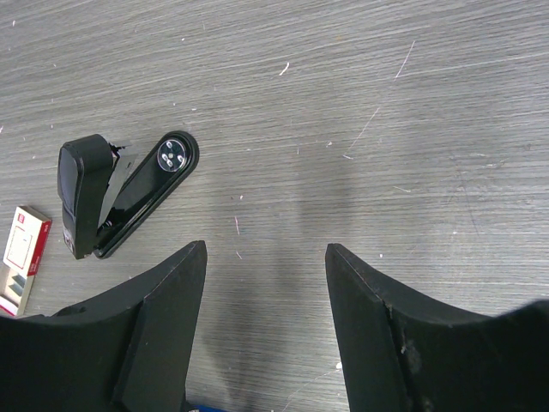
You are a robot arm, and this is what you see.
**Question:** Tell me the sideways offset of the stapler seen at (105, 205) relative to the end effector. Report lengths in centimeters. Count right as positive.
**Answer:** -13.3

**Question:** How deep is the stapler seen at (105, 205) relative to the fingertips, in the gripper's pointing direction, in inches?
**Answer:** 3.9

